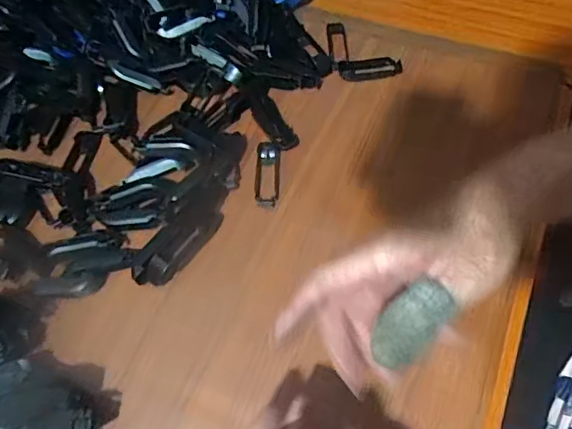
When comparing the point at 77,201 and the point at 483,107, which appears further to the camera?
the point at 483,107

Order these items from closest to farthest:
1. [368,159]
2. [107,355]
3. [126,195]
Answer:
[107,355] → [126,195] → [368,159]

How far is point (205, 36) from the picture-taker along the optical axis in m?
0.435

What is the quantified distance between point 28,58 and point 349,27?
0.297 m

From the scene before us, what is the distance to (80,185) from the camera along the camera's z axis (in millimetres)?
392

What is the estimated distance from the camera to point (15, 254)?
0.365 m

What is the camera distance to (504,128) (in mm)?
415

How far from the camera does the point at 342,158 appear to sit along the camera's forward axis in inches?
16.07

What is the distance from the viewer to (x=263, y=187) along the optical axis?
1.263 feet

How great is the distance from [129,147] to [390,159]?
0.228 metres

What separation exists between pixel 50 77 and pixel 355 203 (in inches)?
11.49

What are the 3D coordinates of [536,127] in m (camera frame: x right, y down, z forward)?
(0.213, -0.074, 0.413)

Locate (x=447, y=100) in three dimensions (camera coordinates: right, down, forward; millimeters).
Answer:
(142, -100, 427)

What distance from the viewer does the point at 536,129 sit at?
413 millimetres

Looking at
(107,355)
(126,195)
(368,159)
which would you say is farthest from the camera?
(368,159)

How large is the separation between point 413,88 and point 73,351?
0.346m

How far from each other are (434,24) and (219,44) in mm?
212

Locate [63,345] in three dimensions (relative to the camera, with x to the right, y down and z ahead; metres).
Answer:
(-0.155, 0.091, 0.338)

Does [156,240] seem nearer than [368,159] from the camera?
Yes

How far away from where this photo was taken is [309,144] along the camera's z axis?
1.348 ft

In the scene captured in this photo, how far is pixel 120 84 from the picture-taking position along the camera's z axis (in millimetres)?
435

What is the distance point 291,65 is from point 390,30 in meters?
0.115
